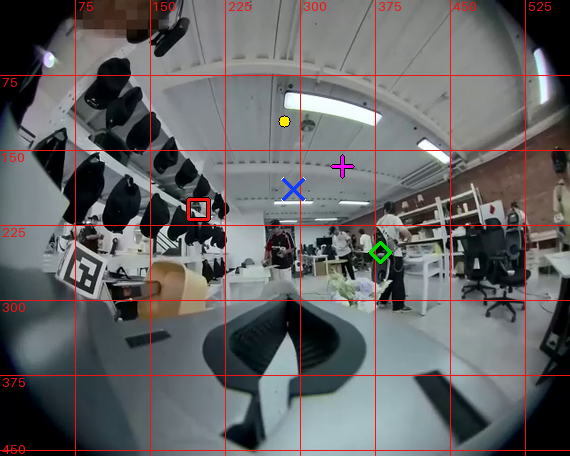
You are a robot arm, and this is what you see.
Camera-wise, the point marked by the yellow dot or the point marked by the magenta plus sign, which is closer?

The point marked by the yellow dot

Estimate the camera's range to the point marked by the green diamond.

1.82 m

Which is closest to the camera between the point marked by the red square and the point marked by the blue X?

The point marked by the red square

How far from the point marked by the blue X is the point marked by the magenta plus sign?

1.63 m

